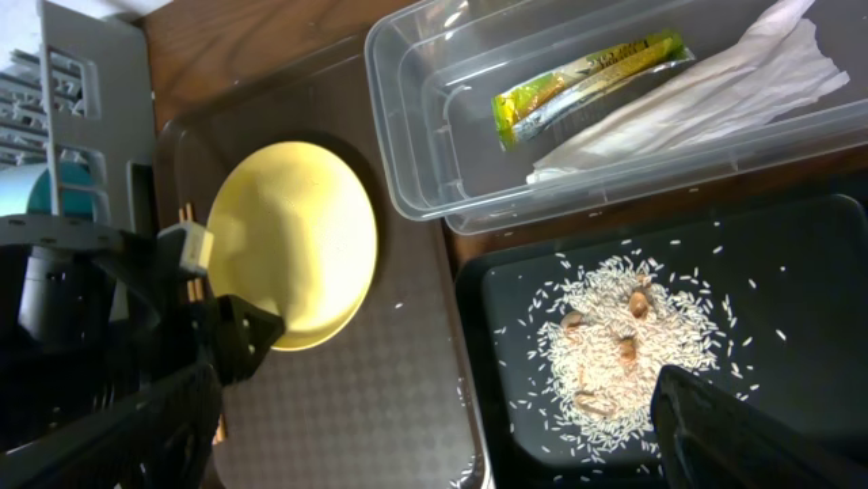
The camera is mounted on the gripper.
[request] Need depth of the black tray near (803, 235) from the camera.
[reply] around 27.7 centimetres
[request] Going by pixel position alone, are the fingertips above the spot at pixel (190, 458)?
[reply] yes
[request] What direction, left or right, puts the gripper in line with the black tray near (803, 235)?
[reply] right
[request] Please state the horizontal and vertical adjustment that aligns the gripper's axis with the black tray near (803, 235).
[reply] right: 23.6 centimetres and down: 4.0 centimetres
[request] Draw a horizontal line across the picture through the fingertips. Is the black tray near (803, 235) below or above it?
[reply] above
